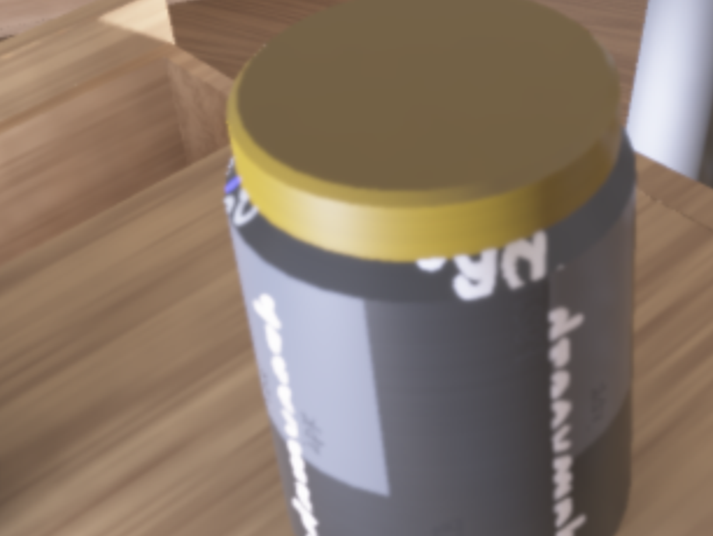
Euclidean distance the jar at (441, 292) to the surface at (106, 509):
13.3 cm
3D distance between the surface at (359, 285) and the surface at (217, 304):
15.3 cm
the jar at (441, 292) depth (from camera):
24.2 cm
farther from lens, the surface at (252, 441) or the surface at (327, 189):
the surface at (252, 441)
